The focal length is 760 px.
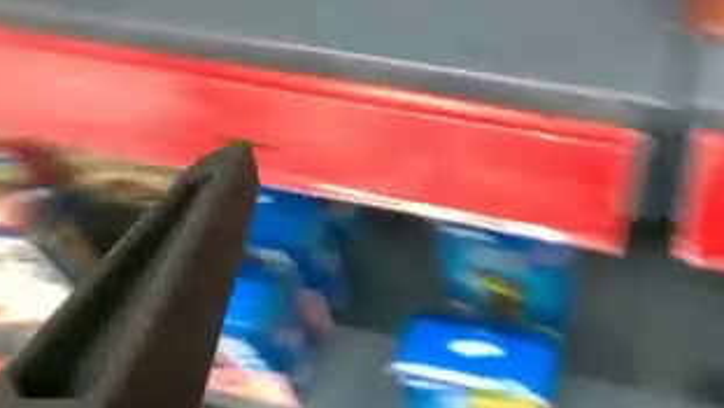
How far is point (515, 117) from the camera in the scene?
0.713ft

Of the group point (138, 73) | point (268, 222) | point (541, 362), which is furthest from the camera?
point (268, 222)

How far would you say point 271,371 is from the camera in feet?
1.686

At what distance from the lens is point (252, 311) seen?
48.7 cm

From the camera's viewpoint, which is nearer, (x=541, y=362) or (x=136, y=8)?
(x=136, y=8)

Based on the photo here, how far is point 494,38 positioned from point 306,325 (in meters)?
0.343

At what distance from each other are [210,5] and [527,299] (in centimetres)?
35.1

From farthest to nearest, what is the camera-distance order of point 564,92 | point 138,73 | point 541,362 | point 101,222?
1. point 101,222
2. point 541,362
3. point 138,73
4. point 564,92

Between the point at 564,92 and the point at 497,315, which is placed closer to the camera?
the point at 564,92

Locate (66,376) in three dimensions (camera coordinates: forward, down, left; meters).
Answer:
(0.087, 0.018, 0.031)

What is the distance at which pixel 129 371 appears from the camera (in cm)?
8.4

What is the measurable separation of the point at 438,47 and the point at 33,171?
0.421 meters

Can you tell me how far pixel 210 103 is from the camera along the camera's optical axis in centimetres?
25.7

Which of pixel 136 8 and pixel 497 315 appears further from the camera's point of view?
pixel 497 315

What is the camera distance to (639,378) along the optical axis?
0.538 meters

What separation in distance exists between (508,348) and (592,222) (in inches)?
9.12

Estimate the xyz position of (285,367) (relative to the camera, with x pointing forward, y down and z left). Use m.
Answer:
(0.521, 0.108, 0.048)

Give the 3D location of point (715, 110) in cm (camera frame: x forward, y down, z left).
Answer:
(20.0, -2.6, -9.9)

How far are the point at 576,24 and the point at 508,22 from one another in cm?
2.1

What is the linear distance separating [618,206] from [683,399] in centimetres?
37.4

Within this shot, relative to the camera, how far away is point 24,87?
0.288 meters

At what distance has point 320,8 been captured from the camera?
255 mm

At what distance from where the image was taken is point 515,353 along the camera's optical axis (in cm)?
43.2
